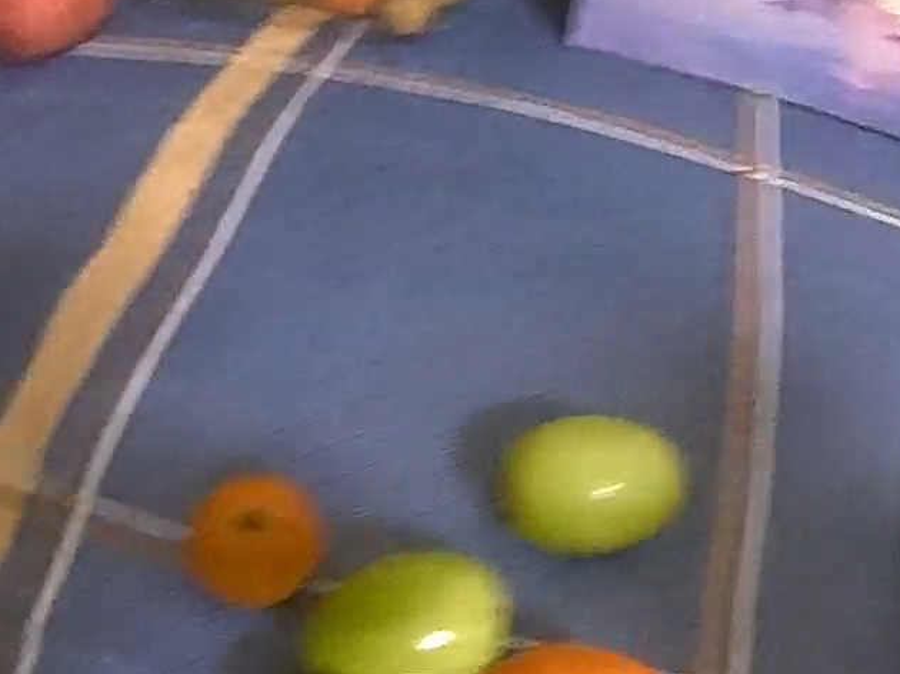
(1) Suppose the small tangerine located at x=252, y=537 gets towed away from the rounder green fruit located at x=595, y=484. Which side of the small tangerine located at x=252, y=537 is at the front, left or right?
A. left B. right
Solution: A
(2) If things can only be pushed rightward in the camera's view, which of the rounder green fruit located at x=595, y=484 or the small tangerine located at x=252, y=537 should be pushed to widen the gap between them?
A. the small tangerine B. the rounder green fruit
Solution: B
